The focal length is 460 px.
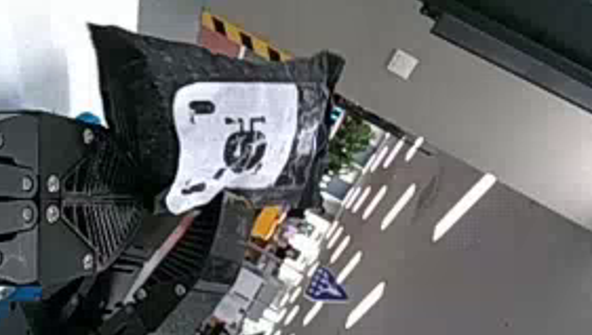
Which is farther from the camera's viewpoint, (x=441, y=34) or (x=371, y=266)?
(x=371, y=266)

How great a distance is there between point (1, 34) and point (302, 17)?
219.9 centimetres

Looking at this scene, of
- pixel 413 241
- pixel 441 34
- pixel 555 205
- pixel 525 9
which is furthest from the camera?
pixel 413 241

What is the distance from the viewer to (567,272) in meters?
2.751

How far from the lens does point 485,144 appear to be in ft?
8.327

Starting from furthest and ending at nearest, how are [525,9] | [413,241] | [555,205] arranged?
[413,241], [555,205], [525,9]

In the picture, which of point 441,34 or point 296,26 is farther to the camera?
point 296,26

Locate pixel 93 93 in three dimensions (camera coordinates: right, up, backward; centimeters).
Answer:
(-28.4, 10.3, -63.9)

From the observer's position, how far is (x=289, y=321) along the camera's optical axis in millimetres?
10639

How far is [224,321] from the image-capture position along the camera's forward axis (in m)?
10.753

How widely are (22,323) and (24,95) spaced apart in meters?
0.363

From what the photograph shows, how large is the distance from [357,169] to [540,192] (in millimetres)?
9111

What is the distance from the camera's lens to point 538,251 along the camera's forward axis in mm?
3209

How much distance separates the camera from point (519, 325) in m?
2.902

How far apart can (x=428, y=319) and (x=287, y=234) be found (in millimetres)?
7215

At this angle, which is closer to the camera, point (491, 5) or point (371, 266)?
point (491, 5)

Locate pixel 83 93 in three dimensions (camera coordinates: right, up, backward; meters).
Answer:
(-0.287, 0.099, -0.614)

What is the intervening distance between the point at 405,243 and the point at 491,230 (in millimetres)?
2517

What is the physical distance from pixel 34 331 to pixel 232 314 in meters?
11.189

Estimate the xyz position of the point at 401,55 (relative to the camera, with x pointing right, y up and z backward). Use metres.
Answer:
(0.545, 0.577, -2.423)

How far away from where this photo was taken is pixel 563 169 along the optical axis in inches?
96.20

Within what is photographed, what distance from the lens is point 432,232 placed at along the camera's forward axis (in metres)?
5.747

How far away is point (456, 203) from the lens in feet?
18.185
